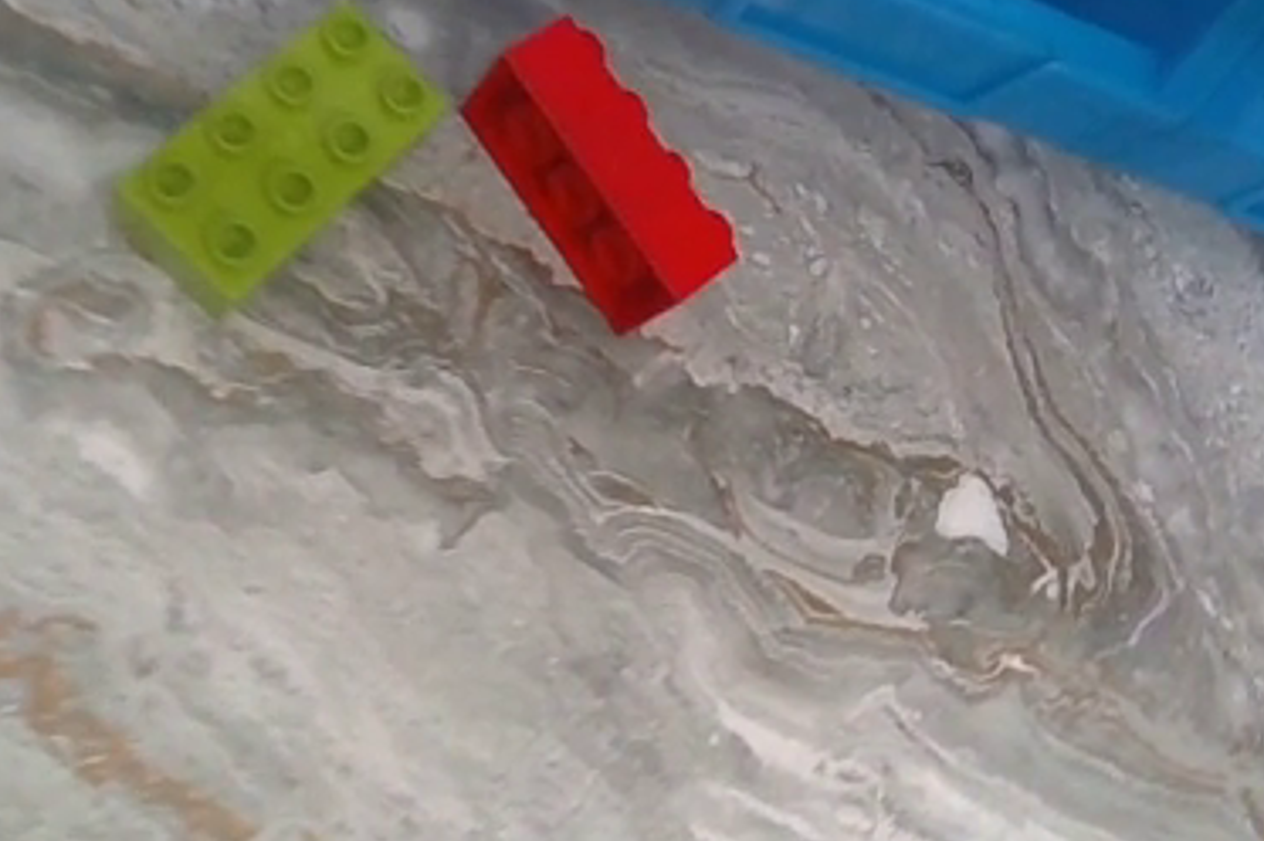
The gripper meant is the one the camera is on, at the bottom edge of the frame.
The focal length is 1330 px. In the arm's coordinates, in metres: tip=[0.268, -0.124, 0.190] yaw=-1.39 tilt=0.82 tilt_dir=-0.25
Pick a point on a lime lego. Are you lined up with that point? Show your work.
Lime lego: at (286, 154)
Going straight down, the gripper lands at: (225, 759)
Gap right in the image ≈ 0.001 m
Gap up in the image ≈ 0.116 m
Image right, in the arm's axes = (cos(yaw), sin(yaw)) = (cos(-1.39), sin(-1.39)) = (0.180, -0.984)
Image up, in the arm's axes = (-sin(yaw), cos(yaw)) = (0.984, 0.180)
Move = gap right × image right + gap up × image up = 0.001 × (0.180, -0.984) + 0.116 × (0.984, 0.180) = (0.114, 0.020) m
New position = tip + move = (0.268, -0.124) + (0.114, 0.020) = (0.382, -0.104) m
Distance to move = √(0.114² + 0.020²) = 0.116 m
Lined up (within 0.02 m)? 0.116 ≥ 0.02, so no
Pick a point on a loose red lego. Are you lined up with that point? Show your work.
Loose red lego: at (598, 174)
Going straight down, the gripper lands at: (225, 759)
Gap right in the image ≈ 0.062 m
Gap up in the image ≈ 0.116 m
Image right, in the arm's axes = (cos(yaw), sin(yaw)) = (cos(-1.39), sin(-1.39)) = (0.180, -0.984)
Image up, in the arm's axes = (-sin(yaw), cos(yaw)) = (0.984, 0.180)
Move = gap right × image right + gap up × image up = 0.062 × (0.180, -0.984) + 0.116 × (0.984, 0.180) = (0.125, -0.040) m
New position = tip + move = (0.268, -0.124) + (0.125, -0.040) = (0.393, -0.164) m
Distance to move = √(0.125² + (-0.040)²) = 0.131 m
Lined up (within 0.02 m)? 0.131 ≥ 0.02, so no
